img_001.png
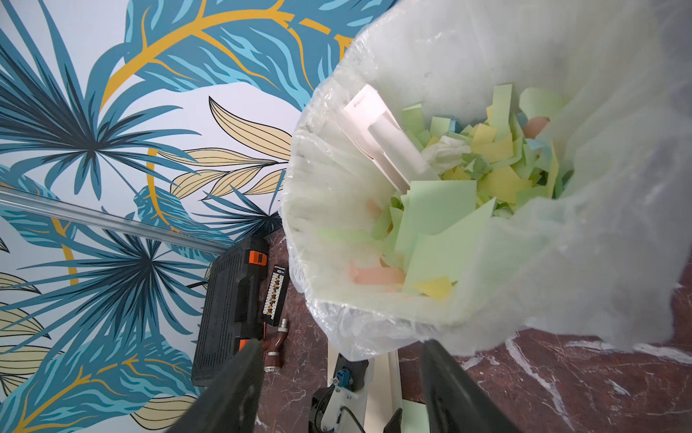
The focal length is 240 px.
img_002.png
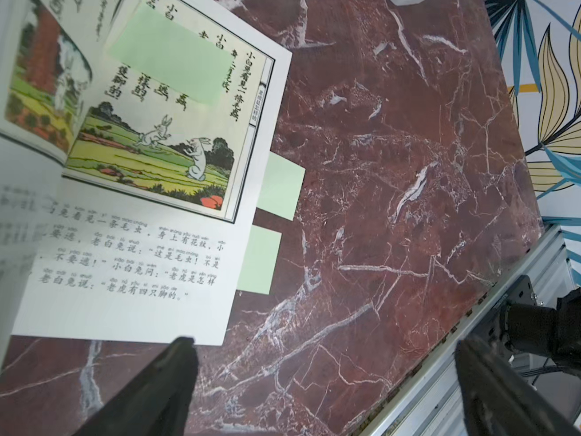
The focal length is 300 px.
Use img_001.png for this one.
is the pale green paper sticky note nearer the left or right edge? right
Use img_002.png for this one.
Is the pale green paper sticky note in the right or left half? left
